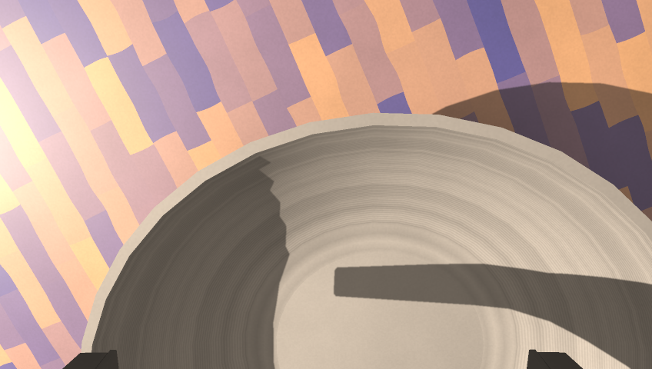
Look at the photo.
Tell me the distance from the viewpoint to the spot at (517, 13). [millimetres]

150 mm

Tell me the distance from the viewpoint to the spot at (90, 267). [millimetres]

178 mm

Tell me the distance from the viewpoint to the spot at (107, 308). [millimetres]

133 mm

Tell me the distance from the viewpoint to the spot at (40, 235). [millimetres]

176 mm

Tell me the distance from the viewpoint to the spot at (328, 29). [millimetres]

154 mm

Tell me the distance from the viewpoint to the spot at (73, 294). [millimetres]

181 mm

